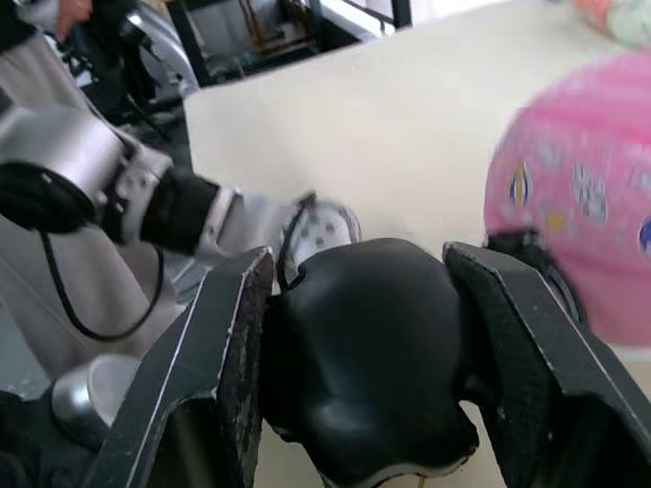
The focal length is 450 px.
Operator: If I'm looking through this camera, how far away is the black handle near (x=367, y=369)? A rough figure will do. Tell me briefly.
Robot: Roughly 71mm.
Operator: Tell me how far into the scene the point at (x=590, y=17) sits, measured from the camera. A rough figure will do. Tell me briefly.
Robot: About 623mm.
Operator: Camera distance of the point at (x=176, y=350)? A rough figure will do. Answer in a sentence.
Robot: The point at (x=176, y=350) sits about 63mm away.
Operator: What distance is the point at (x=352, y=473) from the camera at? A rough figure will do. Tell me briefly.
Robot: Depth: 69mm.
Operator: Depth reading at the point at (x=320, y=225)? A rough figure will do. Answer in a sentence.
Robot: The camera is 305mm from the point at (x=320, y=225).
